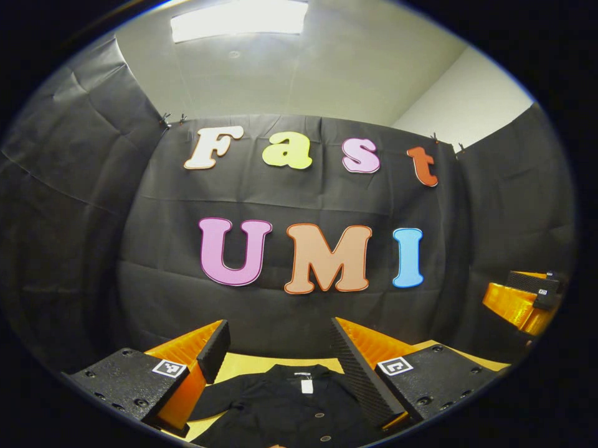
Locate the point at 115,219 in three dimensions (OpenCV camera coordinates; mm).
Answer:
(-829, -26, 607)

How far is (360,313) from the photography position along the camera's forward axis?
2.201 ft

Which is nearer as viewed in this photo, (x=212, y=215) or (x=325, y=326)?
(x=325, y=326)

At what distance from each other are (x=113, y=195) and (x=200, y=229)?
48.0cm

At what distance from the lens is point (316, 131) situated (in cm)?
89.9

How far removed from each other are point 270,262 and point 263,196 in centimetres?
30.5

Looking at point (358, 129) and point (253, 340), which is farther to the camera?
point (358, 129)

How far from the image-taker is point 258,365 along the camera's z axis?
516 mm

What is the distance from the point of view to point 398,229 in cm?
75.1

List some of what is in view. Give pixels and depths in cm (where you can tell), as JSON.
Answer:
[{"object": "wooden table", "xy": [248, 364], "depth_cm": 51.5}, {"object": "black buttoned garment", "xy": [286, 407]}, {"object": "ceiling light", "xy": [240, 18]}]

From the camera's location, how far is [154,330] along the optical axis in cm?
56.4

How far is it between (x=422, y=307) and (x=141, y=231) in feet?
4.302

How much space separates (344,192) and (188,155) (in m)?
0.806

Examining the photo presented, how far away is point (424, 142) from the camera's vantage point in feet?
2.844

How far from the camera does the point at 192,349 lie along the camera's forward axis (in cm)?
8.6

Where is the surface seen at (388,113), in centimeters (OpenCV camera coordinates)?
(113.4, -152.2, 187.5)

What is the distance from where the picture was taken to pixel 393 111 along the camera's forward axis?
5.978ft

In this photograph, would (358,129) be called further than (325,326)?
Yes
